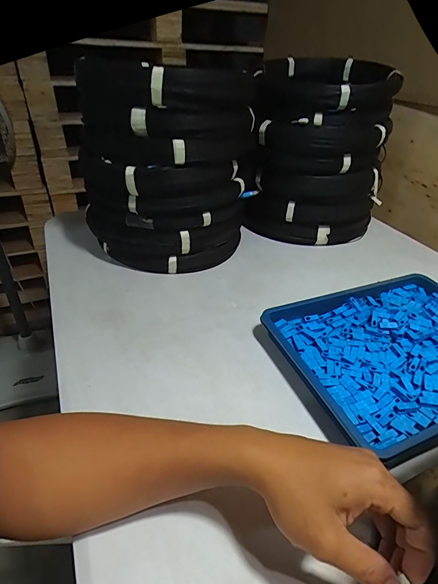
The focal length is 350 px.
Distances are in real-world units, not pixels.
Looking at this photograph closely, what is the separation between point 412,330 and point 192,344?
1.019 ft

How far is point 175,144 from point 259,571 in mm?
480

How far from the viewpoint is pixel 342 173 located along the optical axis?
651 mm

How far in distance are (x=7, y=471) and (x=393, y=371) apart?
42.5 cm

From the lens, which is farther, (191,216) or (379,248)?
(379,248)

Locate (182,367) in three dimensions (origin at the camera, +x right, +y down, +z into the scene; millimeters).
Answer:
(-46, 95, 445)

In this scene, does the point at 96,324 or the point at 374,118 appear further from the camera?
the point at 374,118

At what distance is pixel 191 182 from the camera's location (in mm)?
516

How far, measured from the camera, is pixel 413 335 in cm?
49.5

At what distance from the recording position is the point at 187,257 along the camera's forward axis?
2.008ft

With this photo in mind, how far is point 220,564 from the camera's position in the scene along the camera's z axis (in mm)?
289

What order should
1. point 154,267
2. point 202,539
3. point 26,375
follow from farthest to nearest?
1. point 26,375
2. point 154,267
3. point 202,539

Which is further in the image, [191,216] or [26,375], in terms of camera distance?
[26,375]

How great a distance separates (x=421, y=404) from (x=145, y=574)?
33.0cm

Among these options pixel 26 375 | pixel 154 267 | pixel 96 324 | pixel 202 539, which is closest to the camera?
pixel 202 539

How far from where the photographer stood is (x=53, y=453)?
11.13 inches

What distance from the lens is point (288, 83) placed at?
0.759m

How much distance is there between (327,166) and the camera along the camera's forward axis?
2.133 ft

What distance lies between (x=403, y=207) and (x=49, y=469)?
95.0 centimetres

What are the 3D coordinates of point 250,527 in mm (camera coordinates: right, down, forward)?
(28, 210, 316)

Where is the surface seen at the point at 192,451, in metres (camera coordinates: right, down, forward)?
(-0.020, 0.125, 0.277)

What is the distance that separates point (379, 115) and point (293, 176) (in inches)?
7.03

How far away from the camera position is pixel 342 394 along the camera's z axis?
41.8cm
